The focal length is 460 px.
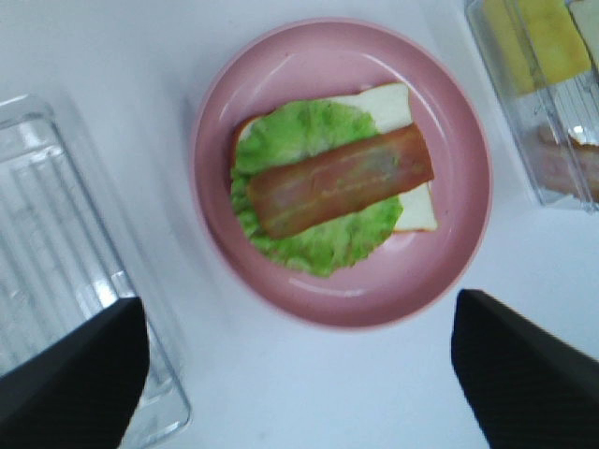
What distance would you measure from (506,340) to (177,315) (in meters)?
0.24

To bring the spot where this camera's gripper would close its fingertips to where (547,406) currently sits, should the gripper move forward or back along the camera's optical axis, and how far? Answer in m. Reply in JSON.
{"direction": "back", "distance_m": 0.040}

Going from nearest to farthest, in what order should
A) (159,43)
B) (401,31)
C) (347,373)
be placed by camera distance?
(159,43) → (347,373) → (401,31)

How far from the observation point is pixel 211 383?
302mm

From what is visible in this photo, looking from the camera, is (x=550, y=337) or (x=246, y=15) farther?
(x=246, y=15)

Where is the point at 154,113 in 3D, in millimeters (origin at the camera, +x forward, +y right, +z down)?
(301, -93, -59)

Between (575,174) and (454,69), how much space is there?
0.12m

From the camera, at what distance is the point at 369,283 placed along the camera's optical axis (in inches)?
12.85

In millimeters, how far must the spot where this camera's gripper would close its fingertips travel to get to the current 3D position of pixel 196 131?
186

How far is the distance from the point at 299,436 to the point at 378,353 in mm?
78

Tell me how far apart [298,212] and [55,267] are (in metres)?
0.15

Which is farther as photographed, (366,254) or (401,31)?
(401,31)

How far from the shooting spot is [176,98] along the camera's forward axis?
30.5 centimetres

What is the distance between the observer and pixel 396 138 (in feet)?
1.01

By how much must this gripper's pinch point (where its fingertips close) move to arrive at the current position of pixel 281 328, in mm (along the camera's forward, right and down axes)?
(195, -11, 54)

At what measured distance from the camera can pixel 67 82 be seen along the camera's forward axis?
11.33 inches

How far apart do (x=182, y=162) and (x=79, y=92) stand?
0.246 ft

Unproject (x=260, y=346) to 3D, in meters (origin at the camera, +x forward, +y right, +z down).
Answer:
(0.312, -0.025, 0.096)

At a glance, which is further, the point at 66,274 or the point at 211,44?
the point at 211,44

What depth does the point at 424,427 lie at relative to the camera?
1.115 feet

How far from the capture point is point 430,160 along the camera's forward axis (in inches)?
12.49

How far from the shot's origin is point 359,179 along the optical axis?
0.981ft

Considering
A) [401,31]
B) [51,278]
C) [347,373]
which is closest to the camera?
[51,278]

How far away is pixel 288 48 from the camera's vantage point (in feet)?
1.01

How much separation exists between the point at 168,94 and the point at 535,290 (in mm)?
315

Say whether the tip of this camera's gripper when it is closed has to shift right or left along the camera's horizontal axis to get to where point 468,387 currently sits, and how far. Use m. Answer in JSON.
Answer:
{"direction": "right", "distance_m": 0.041}

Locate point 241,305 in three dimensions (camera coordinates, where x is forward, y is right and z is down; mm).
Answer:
(310, -37, 68)
